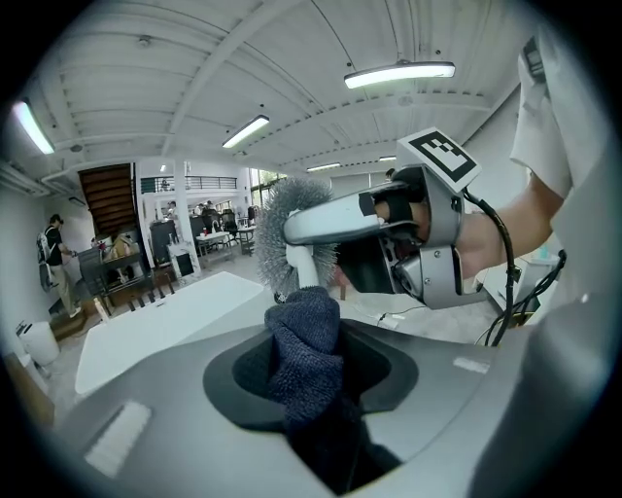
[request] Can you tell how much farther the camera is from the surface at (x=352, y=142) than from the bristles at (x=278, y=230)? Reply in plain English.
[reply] It's 3.31m deeper.
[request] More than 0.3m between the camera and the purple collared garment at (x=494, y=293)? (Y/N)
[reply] I can't find the purple collared garment in this picture.
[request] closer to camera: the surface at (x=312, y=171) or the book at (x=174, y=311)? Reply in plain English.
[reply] No book in view, so I can't say.
